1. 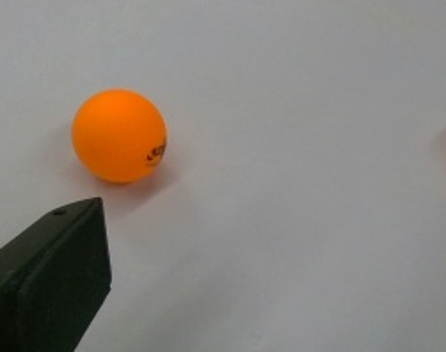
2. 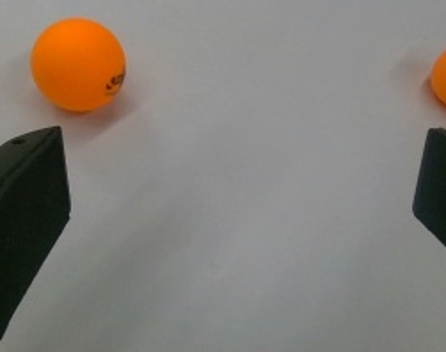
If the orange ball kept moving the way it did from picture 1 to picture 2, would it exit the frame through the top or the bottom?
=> The top
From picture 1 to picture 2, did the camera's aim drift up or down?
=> Down
